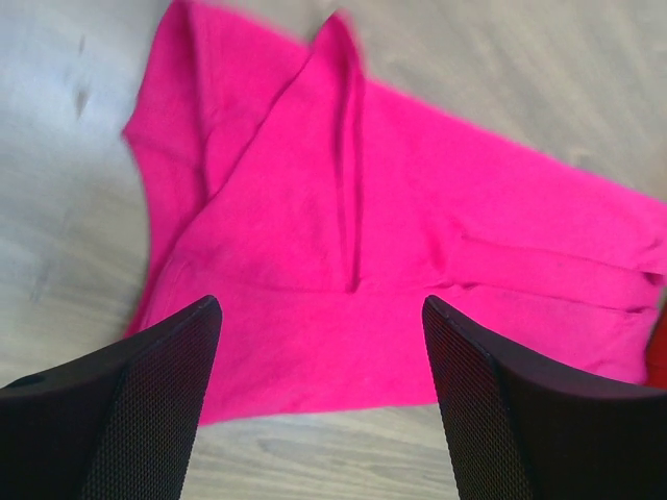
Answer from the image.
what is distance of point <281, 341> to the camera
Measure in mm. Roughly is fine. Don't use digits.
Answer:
Two hundred seventy-six millimetres
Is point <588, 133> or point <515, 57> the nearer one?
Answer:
Point <515, 57>
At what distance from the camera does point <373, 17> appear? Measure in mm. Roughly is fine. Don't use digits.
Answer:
Two hundred seventy-one millimetres
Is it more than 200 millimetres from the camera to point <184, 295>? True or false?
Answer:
True
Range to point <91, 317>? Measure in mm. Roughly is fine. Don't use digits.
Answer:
Two hundred twenty-two millimetres
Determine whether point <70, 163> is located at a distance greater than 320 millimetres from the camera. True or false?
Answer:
False
